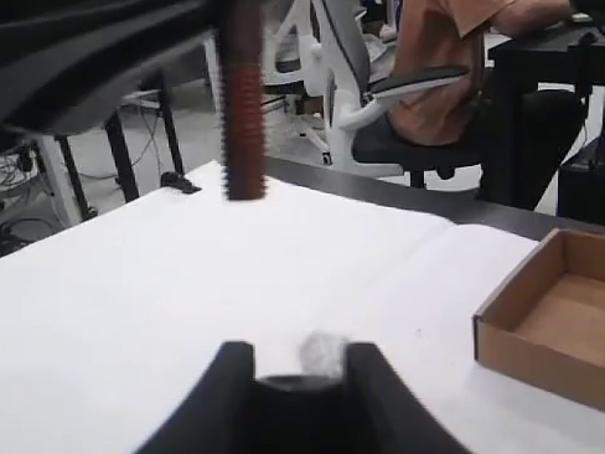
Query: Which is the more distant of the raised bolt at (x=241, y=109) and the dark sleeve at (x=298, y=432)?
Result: the raised bolt
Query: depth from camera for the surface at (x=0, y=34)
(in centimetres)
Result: 11.7 cm
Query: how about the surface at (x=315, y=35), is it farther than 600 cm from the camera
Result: nope
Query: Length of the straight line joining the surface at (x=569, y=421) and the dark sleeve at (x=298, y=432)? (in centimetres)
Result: 34.9 cm
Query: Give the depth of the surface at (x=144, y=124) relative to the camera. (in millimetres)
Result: 3573 mm
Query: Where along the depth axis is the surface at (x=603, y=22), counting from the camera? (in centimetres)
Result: 106.4 cm
